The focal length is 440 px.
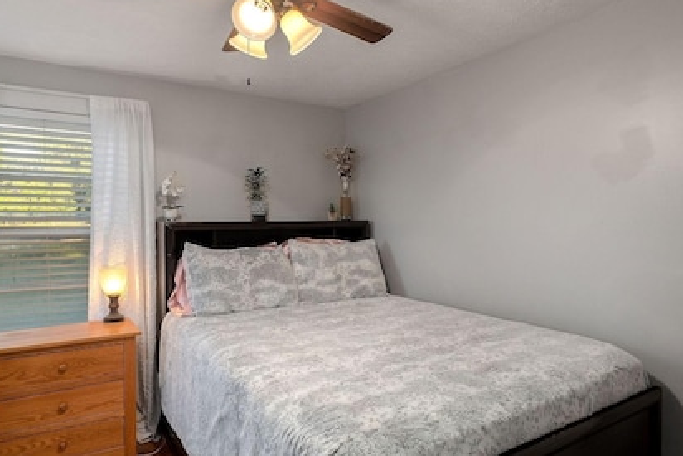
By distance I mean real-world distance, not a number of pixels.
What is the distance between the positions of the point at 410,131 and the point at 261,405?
2.45 meters

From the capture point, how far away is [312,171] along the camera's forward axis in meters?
3.79

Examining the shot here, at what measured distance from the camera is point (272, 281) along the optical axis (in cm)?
284

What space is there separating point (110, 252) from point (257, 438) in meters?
2.03

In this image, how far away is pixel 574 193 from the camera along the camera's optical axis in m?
2.27

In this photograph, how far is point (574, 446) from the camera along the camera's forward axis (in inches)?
55.1

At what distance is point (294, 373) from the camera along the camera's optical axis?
5.06ft

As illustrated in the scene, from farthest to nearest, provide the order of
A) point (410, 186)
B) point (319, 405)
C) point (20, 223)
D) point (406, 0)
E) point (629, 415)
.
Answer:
point (410, 186), point (20, 223), point (406, 0), point (629, 415), point (319, 405)

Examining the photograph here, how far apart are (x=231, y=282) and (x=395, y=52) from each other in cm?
170

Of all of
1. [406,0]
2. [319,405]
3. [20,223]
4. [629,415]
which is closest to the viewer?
[319,405]

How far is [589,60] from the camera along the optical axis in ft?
7.29

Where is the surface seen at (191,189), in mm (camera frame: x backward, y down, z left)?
(-3242, -260, 1074)

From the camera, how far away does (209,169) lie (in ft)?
10.9

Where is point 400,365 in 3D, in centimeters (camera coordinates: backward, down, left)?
(-163, 52, -22)

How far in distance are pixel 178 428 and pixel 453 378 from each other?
1524 millimetres

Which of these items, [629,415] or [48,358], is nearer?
[629,415]

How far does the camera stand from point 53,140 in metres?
2.84

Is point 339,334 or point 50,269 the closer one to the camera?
point 339,334

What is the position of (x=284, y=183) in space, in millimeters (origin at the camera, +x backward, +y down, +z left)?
(-3646, -348, 459)

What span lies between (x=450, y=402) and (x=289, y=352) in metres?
0.75

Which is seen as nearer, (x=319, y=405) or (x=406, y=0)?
(x=319, y=405)

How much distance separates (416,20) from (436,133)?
925 mm

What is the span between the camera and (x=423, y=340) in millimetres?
1972
